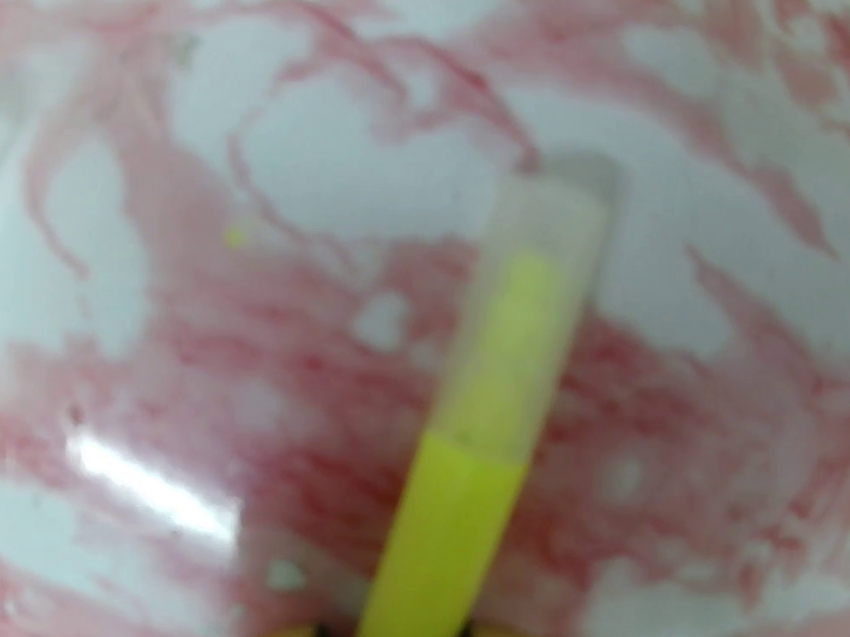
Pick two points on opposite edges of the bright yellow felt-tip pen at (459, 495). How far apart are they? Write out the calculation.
Real size ≈ 1.5 cm
Edges: (408, 479), (511, 512)
Apparent size = √((511 - 408)² + (512 - 479)²) = 108 px
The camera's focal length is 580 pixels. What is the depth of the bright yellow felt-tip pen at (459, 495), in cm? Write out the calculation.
Depth = focal length · real size / apparent size = 580 · 1.5 / 108 = 8.1 cm
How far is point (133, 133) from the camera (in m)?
0.08
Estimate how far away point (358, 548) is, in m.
0.09
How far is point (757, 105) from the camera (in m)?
0.07
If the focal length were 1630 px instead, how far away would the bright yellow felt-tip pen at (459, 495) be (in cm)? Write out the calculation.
Depth = focal length · real size / apparent size = 1630 · 1.5 / 108 = 22.6 cm
